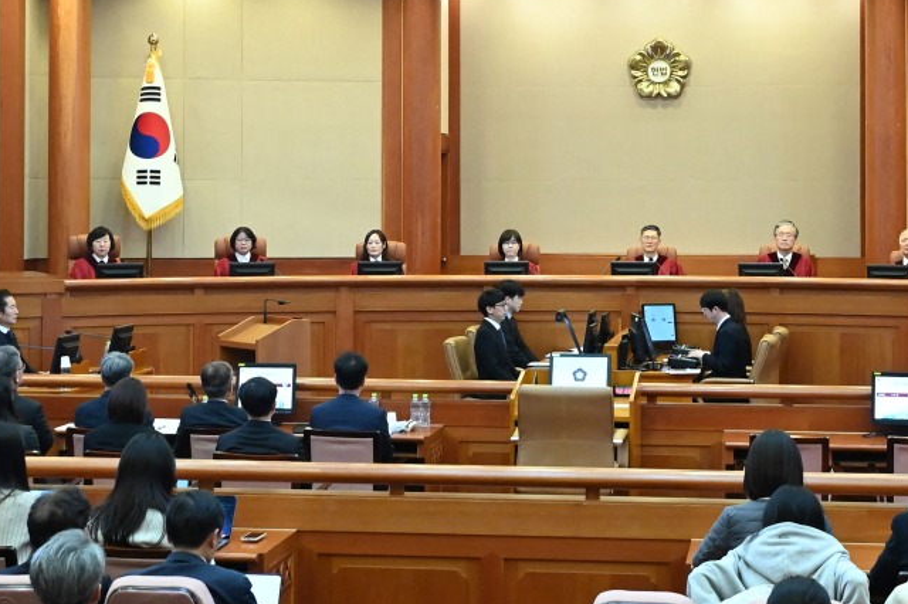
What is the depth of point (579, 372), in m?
9.141
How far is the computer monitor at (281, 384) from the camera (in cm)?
858.6
